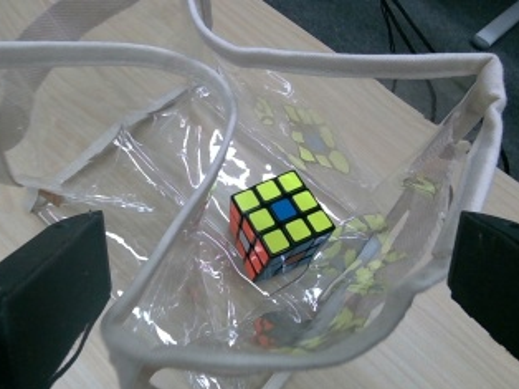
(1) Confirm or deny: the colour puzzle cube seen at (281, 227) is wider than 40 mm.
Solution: Yes.
